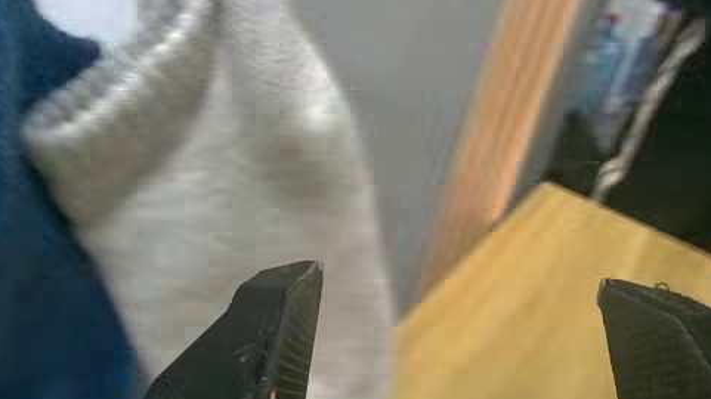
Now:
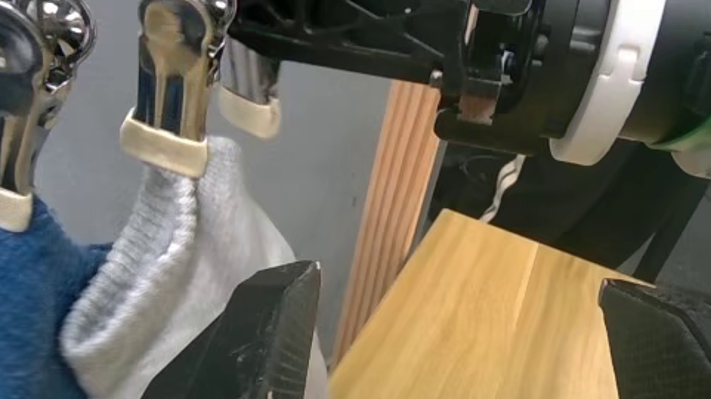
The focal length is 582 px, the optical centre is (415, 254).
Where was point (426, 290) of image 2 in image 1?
[514, 260]
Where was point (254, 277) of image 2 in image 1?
on the gripper
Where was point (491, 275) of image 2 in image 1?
[590, 255]
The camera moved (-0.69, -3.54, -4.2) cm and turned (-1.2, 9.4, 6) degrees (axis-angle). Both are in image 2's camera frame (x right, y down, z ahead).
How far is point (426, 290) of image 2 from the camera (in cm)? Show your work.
In image 1: (514, 260)
Lens distortion: small
With the camera's turn undone = (514, 260) rotated by (1.2, -9.4, -6) degrees = (417, 243)
Parallax in y = 243 - 290 = -47 px
Pixels from centre = 243 - 254 = -11 px
Depth = (focal length * move down - pixels from centre * move ahead) / parallax = (582 * (-3.54) - (-11) * (-4.2)) / (-47) = (-2060.28 - 46.2) / (-47) = -2106.48 / (-47) = 44.8 cm
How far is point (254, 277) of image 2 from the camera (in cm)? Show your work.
In image 1: it moves with the camera, so can't triangulate
Estimated depth: about 8.7 cm
